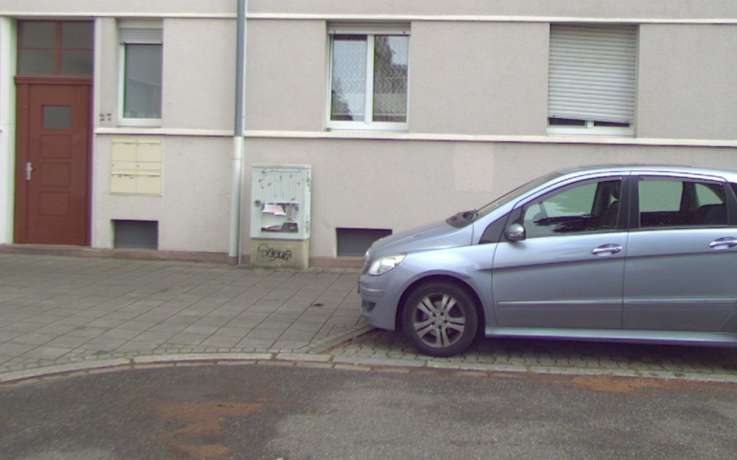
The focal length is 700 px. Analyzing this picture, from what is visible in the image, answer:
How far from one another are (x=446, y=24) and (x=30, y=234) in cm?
677

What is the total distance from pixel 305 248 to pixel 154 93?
326 cm

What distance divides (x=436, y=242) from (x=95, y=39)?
6740 millimetres

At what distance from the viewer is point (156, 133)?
10.1 meters

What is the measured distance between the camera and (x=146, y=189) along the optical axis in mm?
10229

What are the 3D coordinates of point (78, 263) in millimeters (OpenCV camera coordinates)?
(-3848, 423, 9656)

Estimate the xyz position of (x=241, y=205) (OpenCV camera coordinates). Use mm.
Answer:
(-1775, -330, 10018)

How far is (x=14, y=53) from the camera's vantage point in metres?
10.5

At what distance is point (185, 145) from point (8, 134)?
273 centimetres

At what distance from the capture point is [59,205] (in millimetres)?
10626

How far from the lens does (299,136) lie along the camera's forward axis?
9.85m

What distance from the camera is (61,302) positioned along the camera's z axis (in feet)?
24.0

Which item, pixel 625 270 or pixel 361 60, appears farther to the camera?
pixel 361 60

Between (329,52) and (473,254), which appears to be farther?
(329,52)

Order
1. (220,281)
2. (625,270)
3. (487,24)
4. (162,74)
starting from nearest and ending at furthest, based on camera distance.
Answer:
(625,270)
(220,281)
(487,24)
(162,74)

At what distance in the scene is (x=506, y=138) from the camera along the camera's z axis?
9484 millimetres

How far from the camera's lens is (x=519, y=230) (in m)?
5.55

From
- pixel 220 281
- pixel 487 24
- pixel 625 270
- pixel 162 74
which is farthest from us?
pixel 162 74

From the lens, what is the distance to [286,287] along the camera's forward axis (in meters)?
8.28

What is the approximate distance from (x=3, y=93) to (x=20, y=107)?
28 centimetres

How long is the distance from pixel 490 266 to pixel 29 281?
219 inches

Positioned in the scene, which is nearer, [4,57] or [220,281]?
[220,281]

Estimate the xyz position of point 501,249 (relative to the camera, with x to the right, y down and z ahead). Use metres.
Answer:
(1.09, 0.16, 5.71)
